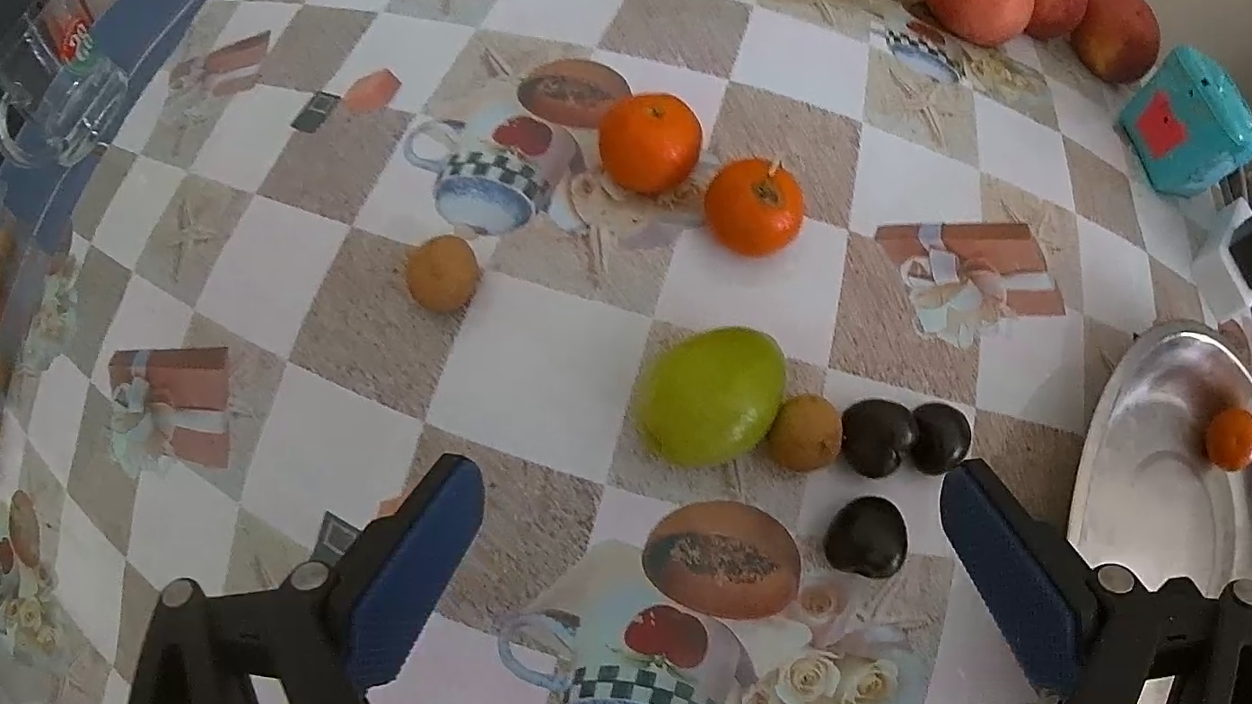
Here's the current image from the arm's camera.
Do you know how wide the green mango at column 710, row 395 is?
1.8 inches
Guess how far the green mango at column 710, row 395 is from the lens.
6.1 inches
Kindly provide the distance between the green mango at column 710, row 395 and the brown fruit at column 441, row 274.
3.9 inches
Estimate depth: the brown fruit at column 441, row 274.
6.7 inches
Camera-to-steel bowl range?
7.7 inches
